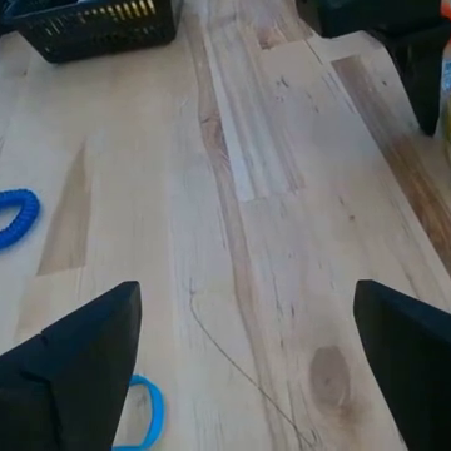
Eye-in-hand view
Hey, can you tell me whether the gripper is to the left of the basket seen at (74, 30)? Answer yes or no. no
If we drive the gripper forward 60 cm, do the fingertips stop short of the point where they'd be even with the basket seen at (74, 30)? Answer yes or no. no
